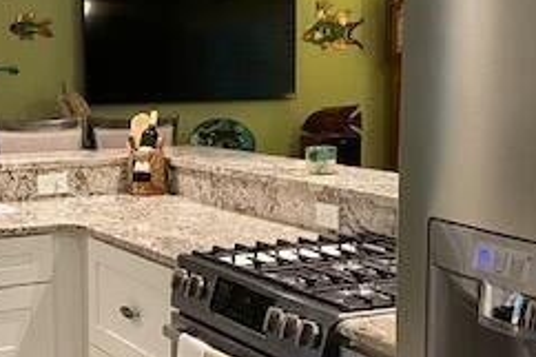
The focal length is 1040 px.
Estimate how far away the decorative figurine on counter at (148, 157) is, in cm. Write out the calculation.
Endpoints: (148, 110), (148, 194)
True size ≈ 32.7 cm
Size in pixels = 194 - 110 = 84 px
Distance from the camera = focal length × true size / size in pixels = 1040 × 32.7 / 84 = 404.9 cm
